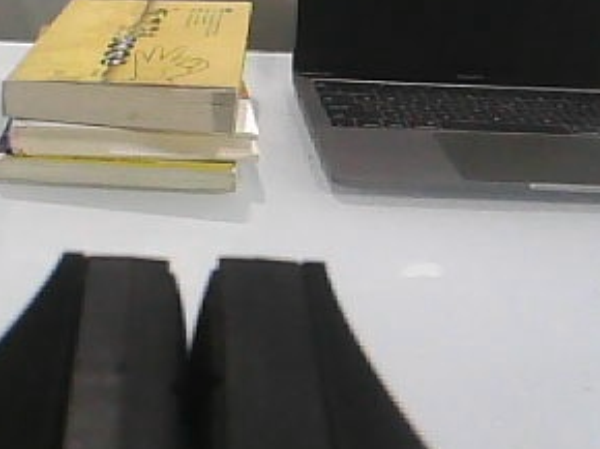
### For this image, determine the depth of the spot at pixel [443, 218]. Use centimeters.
63.1 cm

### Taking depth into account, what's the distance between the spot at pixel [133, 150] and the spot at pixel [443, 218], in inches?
7.6 in

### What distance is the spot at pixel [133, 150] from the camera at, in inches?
24.4 in

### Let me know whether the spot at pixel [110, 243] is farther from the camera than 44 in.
No

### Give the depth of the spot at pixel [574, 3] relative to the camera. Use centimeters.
84.6 cm

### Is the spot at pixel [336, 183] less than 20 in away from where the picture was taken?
No

